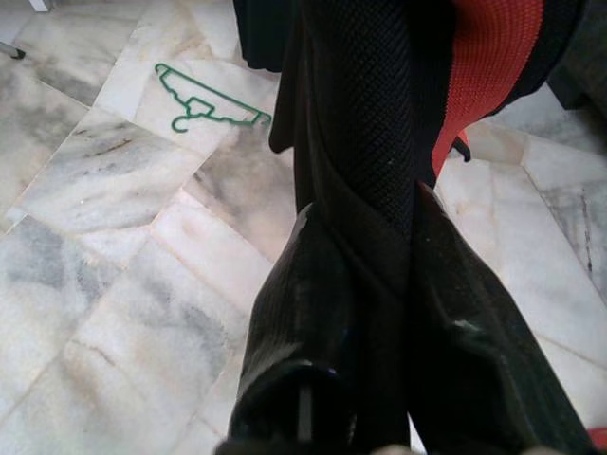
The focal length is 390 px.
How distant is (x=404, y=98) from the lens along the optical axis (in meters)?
0.06

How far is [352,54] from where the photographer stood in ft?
0.20

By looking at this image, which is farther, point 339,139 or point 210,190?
point 210,190

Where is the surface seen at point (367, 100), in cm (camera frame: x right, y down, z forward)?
(1.0, -1.9, 6.2)

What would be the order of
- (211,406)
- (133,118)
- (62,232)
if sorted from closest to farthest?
(211,406) → (62,232) → (133,118)

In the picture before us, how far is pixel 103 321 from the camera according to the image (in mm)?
747

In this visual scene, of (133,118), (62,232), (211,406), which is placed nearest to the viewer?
(211,406)

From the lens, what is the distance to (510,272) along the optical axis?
2.720 ft

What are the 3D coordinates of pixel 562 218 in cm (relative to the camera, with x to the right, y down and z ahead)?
(61.1, -0.7, 89.4)

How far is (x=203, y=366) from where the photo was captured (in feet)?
2.35

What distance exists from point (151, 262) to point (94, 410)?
0.29 metres

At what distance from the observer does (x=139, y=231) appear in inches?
33.06

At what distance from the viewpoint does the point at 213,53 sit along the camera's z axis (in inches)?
44.26

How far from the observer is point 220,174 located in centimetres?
91.6

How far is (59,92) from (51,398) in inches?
30.69

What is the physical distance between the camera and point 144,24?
118.2 cm

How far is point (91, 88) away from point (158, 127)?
247 mm

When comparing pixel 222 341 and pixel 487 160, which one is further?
pixel 487 160

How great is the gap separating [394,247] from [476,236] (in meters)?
0.89

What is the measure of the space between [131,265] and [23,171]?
1.259 feet

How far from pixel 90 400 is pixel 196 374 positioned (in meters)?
0.19

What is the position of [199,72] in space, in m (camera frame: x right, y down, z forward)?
(-0.295, -0.424, 1.084)

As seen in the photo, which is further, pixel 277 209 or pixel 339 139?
pixel 277 209
